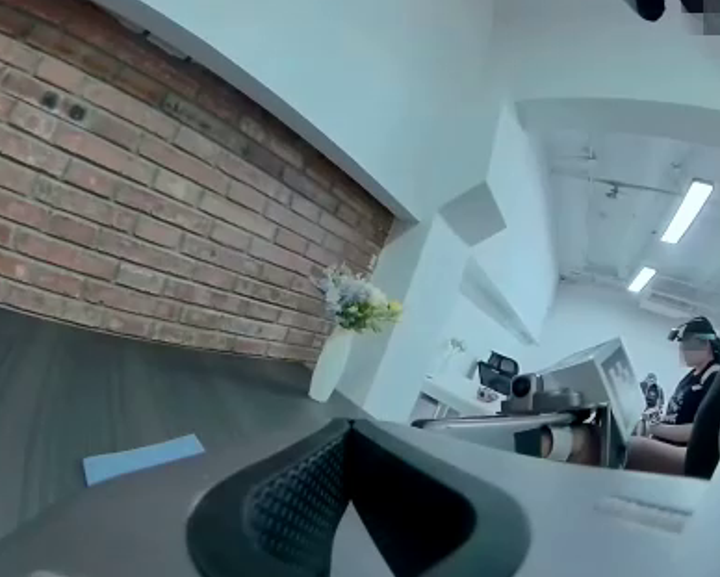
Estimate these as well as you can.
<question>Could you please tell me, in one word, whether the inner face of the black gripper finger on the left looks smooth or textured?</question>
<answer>Textured</answer>
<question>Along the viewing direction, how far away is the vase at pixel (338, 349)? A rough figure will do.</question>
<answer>0.73 metres</answer>
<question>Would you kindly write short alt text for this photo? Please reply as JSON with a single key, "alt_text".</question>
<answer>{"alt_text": "Tilted wide-angle view past a black gripper of an indoor room, with flowers in a pale vase and a seated person in the background."}</answer>
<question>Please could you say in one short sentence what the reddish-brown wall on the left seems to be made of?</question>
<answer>It seems to be made of bricks.</answer>
